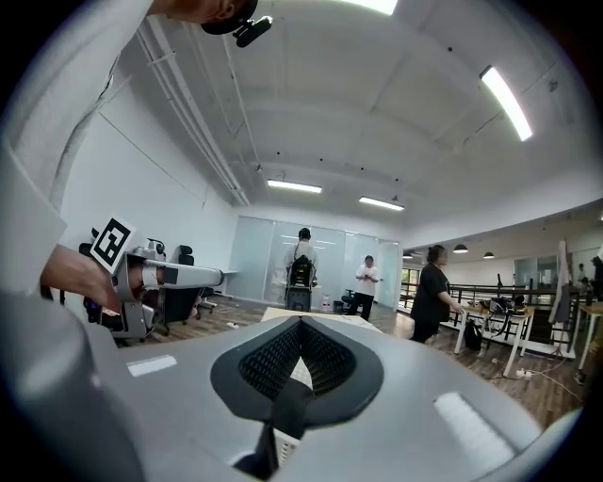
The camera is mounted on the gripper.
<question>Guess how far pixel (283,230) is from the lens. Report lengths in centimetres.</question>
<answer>Around 397.1 centimetres</answer>
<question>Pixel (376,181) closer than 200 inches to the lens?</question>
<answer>Yes</answer>
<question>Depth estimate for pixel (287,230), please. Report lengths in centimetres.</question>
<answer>Around 398.2 centimetres</answer>
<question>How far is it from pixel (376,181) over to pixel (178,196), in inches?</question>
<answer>Around 168.8 inches</answer>
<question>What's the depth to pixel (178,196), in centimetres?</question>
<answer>Around 187.3 centimetres</answer>
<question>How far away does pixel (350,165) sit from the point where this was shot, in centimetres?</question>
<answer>Around 312.9 centimetres</answer>
